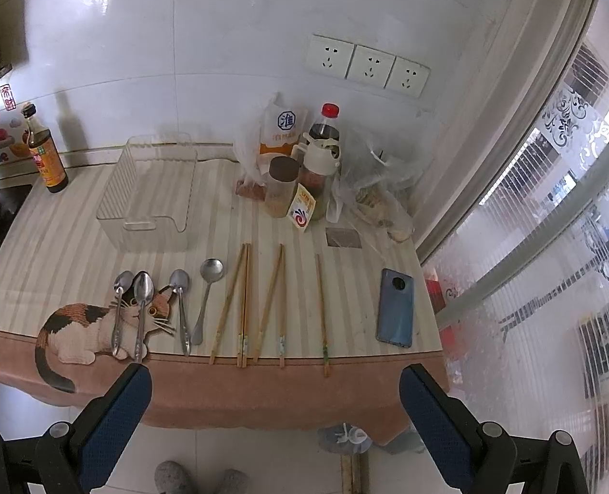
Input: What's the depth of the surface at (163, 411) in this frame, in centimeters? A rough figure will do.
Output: Estimated at 36 cm.
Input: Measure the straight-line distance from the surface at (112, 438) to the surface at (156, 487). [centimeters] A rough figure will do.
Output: About 112 cm, straight-line.
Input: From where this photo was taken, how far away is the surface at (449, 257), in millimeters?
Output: Looks like 661 mm.
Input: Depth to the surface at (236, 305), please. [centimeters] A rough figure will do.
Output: Roughly 47 cm.
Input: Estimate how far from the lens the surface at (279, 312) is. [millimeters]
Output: About 480 mm.
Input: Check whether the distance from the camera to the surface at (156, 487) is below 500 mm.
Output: No.
